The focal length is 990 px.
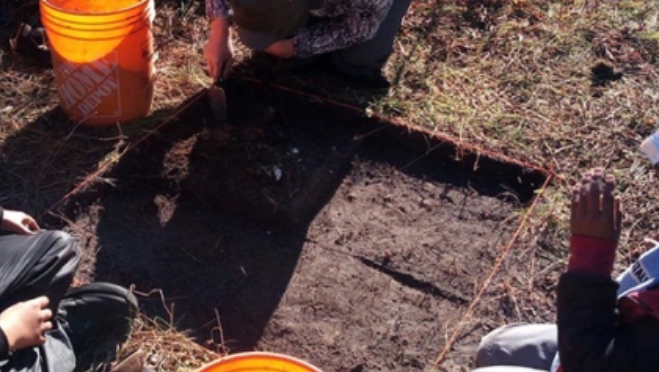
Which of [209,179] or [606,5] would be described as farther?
[606,5]

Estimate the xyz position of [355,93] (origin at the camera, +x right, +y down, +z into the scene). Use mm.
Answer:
(109, -410, 4376)

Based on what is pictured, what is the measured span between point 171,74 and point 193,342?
159 centimetres

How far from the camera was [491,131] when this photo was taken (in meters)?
4.22

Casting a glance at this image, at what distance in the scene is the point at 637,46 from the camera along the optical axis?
4.80 meters

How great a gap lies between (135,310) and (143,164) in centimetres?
87

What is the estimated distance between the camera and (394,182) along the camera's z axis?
399 centimetres

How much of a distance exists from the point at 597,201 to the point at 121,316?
5.13 feet

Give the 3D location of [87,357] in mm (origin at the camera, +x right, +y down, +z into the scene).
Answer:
(-757, 532, 3055)

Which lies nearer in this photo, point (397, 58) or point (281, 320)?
point (281, 320)

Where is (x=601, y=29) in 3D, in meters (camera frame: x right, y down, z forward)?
(1.32, -0.77, 4.91)

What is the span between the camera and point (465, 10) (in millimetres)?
4977

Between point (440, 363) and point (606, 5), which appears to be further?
point (606, 5)

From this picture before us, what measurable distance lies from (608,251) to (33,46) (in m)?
3.02

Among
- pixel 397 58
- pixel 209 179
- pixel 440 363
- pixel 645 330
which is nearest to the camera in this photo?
pixel 645 330

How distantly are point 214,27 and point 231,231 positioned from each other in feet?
2.96

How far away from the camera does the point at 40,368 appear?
9.23 ft

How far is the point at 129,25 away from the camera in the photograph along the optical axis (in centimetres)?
376

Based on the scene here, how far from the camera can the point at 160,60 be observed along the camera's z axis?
177 inches

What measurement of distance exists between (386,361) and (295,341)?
1.00 ft

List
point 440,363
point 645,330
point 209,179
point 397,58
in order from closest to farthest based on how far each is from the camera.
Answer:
point 645,330 < point 440,363 < point 209,179 < point 397,58

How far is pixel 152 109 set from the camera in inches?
165

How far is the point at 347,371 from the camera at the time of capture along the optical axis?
319 cm
